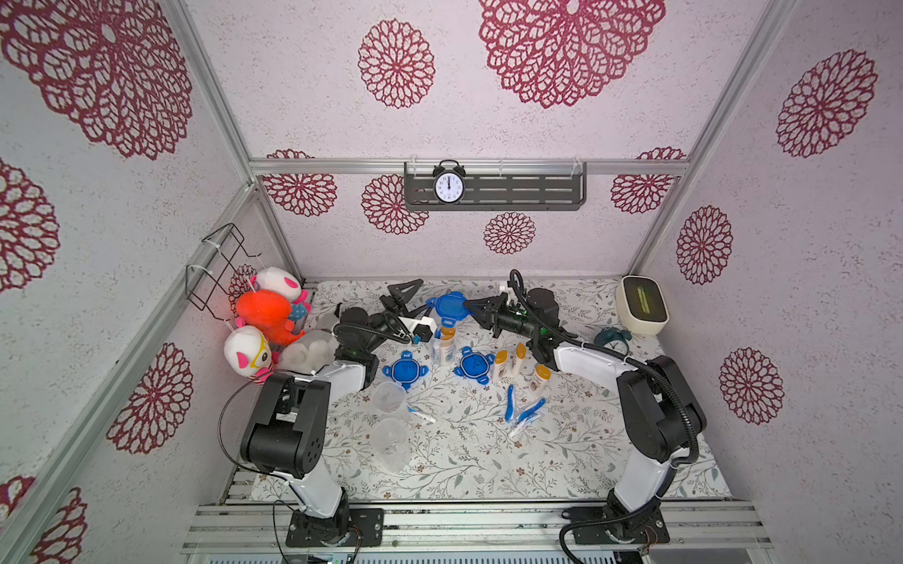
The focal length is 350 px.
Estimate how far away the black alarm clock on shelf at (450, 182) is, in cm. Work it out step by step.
Physical size ~ 12.6 cm
Endpoints: (450, 159), (450, 204)
Apparent size = 204 - 159 = 45 px
Distance = focal length * physical size / apparent size = 350 * 12.6 / 45 = 98.0 cm
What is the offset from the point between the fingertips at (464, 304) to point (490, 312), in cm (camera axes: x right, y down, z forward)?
5.4, 2.1, -8.0
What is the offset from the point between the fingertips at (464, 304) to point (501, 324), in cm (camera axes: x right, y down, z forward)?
8.0, 4.6, -6.2
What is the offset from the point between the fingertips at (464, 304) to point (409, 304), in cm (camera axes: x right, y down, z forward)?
-12.6, 0.2, -8.7
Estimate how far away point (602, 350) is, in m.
0.607
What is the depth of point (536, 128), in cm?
89.2
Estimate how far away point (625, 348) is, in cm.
99.9
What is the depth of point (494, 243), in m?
1.186
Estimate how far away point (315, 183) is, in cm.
100.3
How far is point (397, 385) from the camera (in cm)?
83.3
